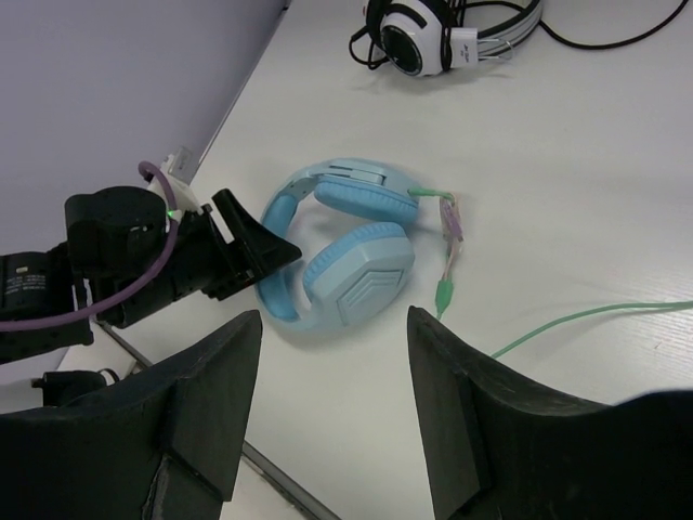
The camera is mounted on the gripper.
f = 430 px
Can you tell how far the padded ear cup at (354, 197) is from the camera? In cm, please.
40.8 centimeters
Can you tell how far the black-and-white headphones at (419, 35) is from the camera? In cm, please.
46.3 centimeters
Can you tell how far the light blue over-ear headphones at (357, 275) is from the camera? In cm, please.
36.4 centimeters
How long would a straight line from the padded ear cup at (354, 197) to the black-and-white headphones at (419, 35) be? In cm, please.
20.7 centimeters
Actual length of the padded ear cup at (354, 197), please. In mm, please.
103 millimeters
